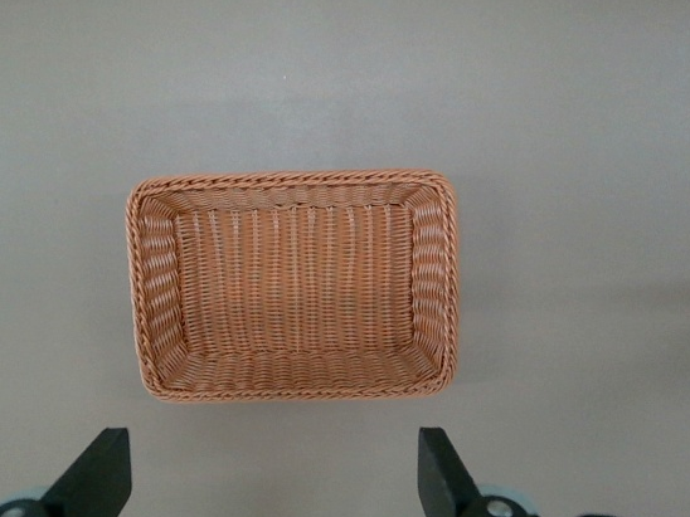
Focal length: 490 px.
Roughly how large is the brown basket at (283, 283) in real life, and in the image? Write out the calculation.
Actual size ≈ 33.8 cm
Edge pixels: (132, 289), (456, 281)
Size in pixels = sqrt((456 - 132)^2 + (289 - 281)^2) = 324 px
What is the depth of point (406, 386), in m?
0.522
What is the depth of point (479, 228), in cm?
56.6
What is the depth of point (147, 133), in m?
0.553
